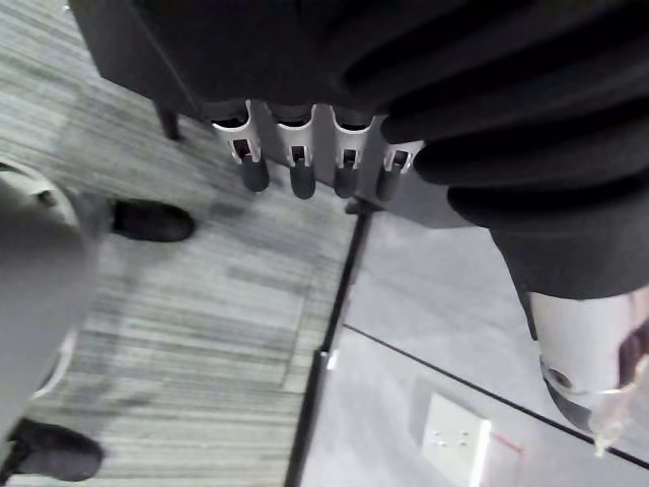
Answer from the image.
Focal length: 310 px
<question>So is pixel (89, 328) further from the camera than 0.8 meters, would you say? Write 1 for yes and 0 for no.</question>
<answer>0</answer>
<question>Let me know whether pixel (445, 403) is farther from the camera than 0.3 meters. Write 1 for yes and 0 for no.</question>
<answer>1</answer>
<question>Range to pixel (424, 432) in m?</question>
<answer>0.495</answer>
<question>Estimate the distance between the camera and pixel (453, 289). Answer in m.</question>
<answer>0.515</answer>
